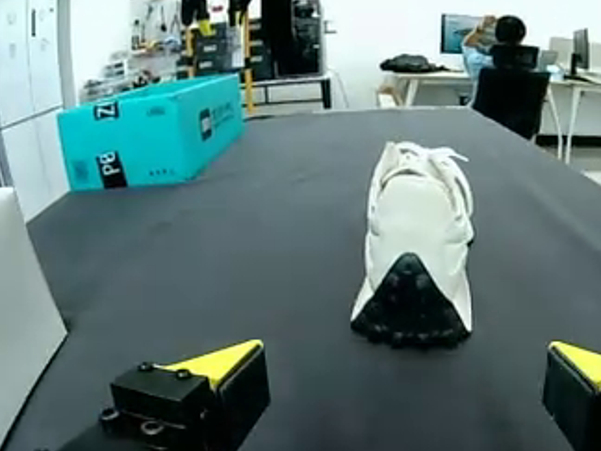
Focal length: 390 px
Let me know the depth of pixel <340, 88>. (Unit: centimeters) 330.9 cm.
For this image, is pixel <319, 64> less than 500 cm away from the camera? Yes.
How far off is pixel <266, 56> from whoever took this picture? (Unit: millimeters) 2878 mm.
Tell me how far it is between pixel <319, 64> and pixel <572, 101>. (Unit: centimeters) 227.0 cm.
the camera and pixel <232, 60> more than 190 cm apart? Yes.
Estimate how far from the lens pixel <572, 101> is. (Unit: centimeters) 274.6 cm.
